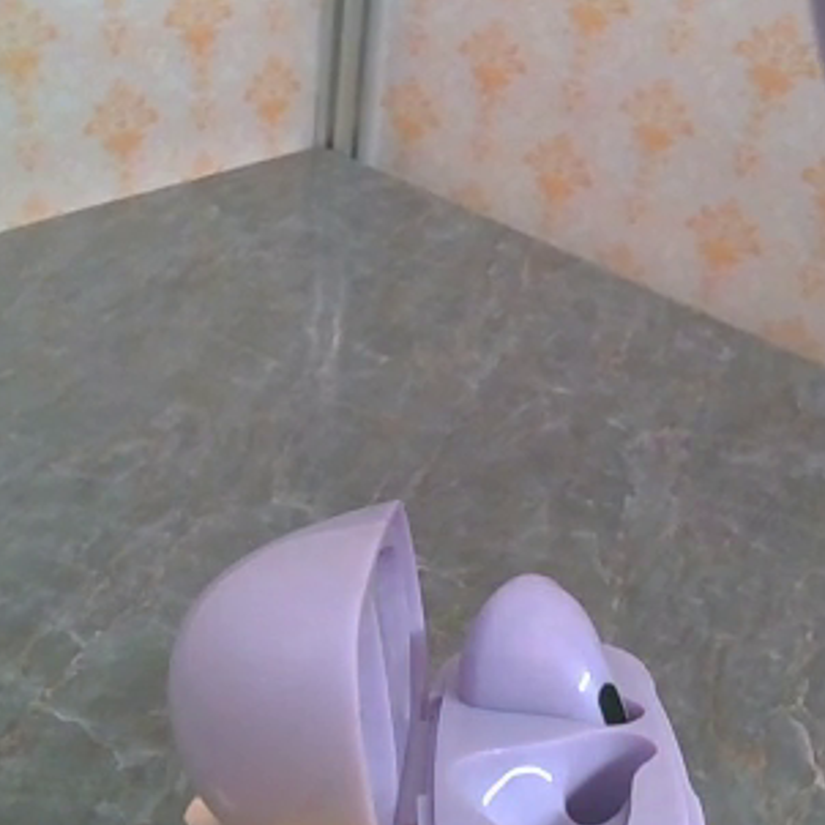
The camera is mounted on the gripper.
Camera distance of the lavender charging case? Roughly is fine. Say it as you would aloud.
Six centimetres
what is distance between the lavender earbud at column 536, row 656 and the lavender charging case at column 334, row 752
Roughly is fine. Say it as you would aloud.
Three centimetres
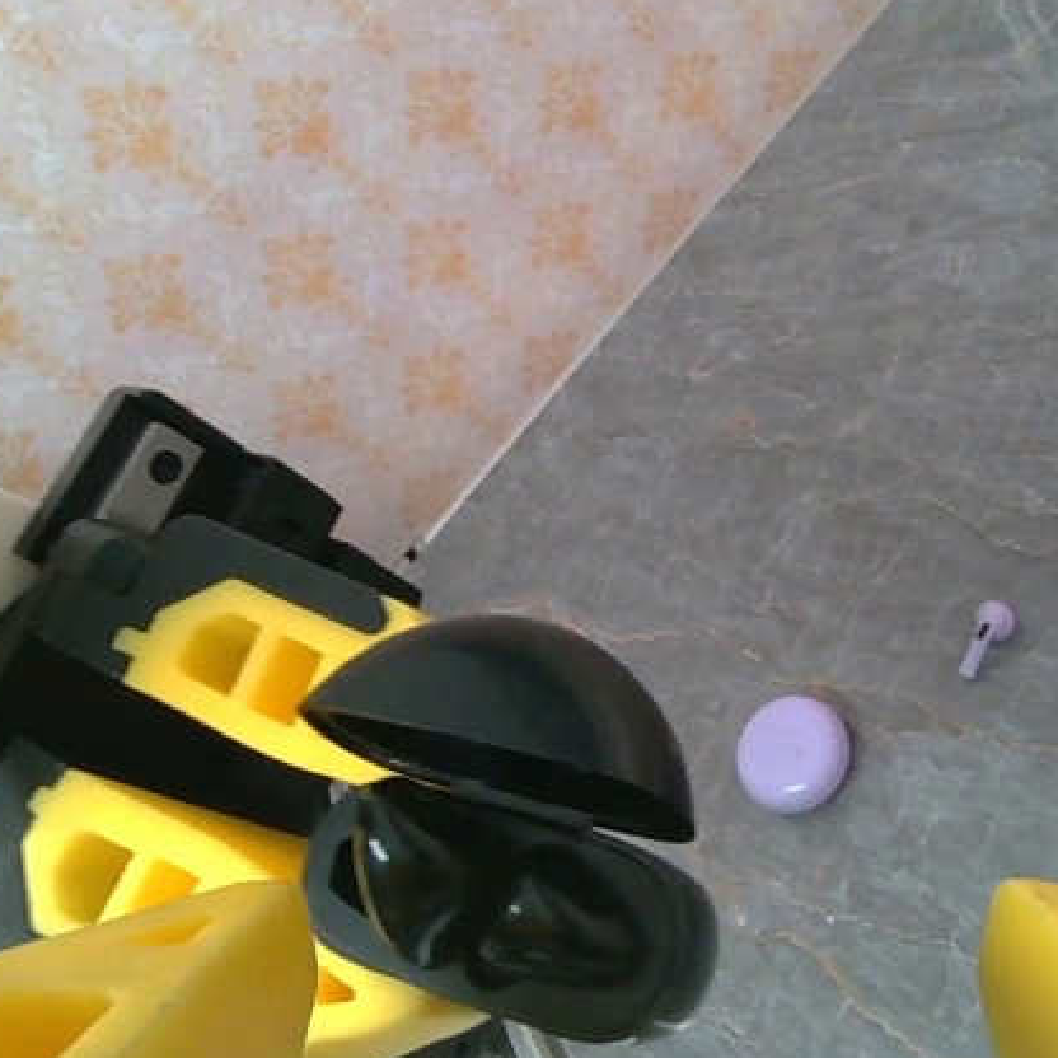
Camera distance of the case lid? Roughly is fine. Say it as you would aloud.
Ten centimetres
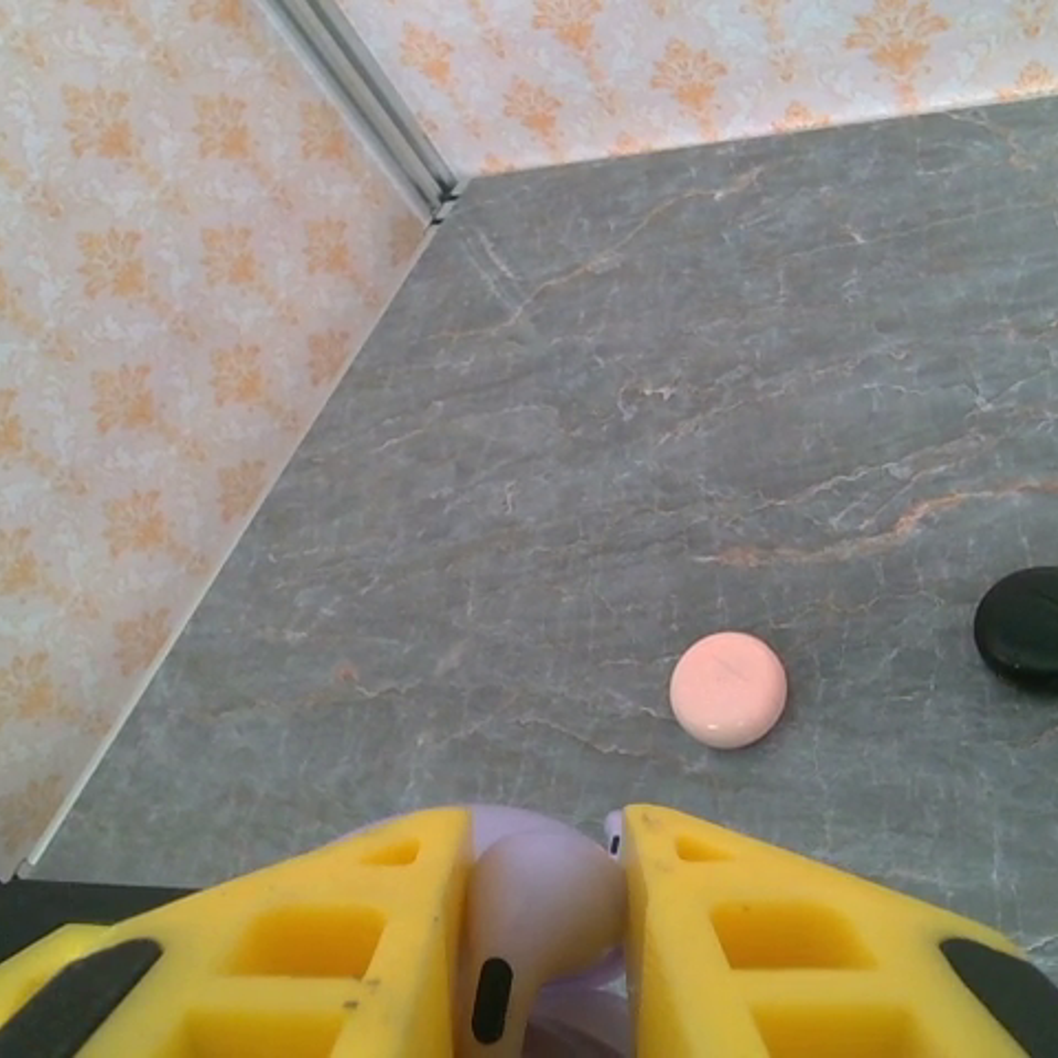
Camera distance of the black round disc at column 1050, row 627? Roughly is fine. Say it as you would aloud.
Thirty-one centimetres
